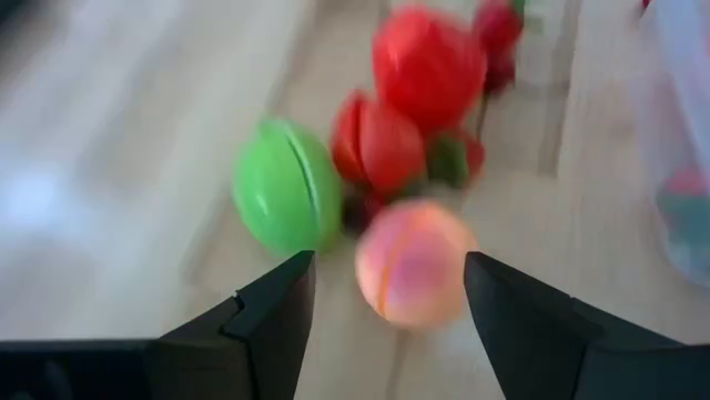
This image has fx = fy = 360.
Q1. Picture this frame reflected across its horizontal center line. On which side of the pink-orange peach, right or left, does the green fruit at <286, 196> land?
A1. left

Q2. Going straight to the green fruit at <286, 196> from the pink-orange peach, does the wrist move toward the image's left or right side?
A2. left

